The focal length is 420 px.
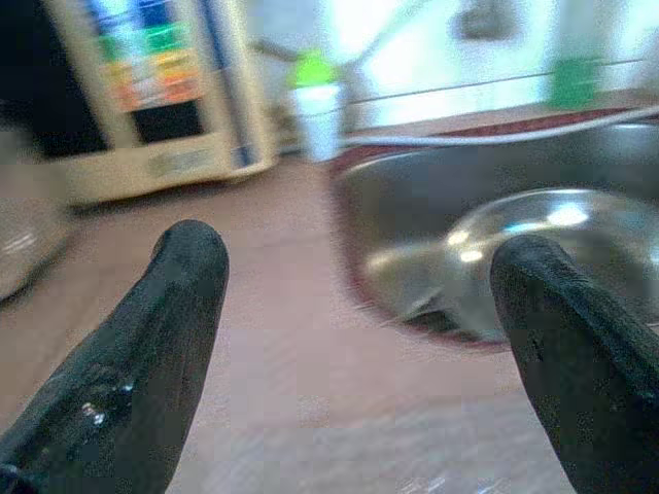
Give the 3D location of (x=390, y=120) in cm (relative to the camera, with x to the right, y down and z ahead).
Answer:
(7.9, -17.2, 55.3)

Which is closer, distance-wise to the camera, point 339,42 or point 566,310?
point 566,310

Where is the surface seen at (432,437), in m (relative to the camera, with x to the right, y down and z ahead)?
(0.043, 0.080, 0.176)

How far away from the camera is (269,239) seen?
33.7 centimetres

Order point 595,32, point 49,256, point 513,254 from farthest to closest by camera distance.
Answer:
point 595,32 > point 49,256 > point 513,254

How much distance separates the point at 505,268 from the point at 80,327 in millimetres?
271

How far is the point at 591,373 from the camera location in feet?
0.225

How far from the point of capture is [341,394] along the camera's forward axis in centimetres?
20.0

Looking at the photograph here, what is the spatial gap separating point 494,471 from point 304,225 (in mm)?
233

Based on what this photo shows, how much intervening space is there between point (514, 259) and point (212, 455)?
15.3 centimetres

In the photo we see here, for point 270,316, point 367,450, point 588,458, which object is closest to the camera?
point 588,458

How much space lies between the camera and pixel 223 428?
0.627ft

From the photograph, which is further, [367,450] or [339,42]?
[339,42]

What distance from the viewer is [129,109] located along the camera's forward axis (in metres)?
0.360

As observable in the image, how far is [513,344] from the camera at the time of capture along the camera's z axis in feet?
0.311

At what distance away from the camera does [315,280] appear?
0.282m

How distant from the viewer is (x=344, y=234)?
0.340 meters

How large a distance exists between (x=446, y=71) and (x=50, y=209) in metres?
0.470

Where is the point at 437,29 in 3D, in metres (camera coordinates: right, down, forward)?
(0.131, -0.272, 0.507)

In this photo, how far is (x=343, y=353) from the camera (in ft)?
0.731

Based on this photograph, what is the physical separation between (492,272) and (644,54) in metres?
0.602

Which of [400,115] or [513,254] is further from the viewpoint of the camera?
[400,115]

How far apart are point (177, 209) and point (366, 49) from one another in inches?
11.88
